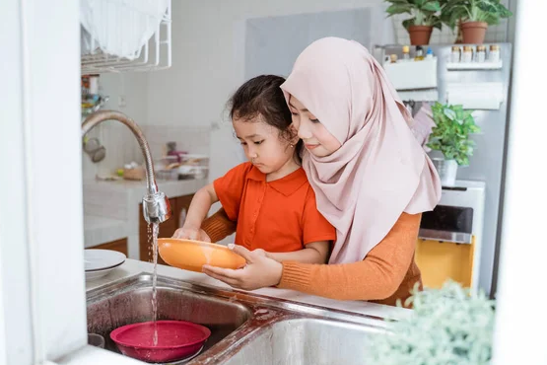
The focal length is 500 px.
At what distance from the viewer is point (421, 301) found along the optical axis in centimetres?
47

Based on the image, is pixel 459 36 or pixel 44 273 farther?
pixel 459 36

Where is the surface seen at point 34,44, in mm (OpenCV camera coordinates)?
(-262, -151, 548)

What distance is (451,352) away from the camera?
43 cm

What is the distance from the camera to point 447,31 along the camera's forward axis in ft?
10.1

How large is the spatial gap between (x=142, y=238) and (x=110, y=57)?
234 centimetres

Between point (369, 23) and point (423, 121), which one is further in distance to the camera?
point (369, 23)

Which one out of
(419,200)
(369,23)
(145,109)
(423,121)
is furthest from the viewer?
(145,109)

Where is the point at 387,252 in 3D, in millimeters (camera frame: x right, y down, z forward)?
(252, 153, 1097)

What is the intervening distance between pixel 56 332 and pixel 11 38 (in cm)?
34

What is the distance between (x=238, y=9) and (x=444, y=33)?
1375 mm

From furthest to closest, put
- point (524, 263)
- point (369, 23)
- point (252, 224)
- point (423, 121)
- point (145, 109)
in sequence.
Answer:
point (145, 109) > point (369, 23) > point (423, 121) > point (252, 224) > point (524, 263)

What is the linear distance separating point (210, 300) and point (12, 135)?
0.68m

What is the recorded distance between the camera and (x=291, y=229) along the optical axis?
4.45ft

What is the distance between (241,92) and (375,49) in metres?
1.75

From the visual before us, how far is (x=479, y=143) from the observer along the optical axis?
271 centimetres

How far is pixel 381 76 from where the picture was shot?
48.3 inches

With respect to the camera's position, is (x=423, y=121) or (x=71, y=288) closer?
(x=71, y=288)

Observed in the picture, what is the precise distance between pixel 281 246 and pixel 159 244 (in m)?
0.39

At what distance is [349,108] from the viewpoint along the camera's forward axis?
3.93 feet

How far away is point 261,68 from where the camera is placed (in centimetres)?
342

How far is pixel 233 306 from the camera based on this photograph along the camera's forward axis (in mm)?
1084

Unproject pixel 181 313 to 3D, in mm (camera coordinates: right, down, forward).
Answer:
(-217, 309, 1176)
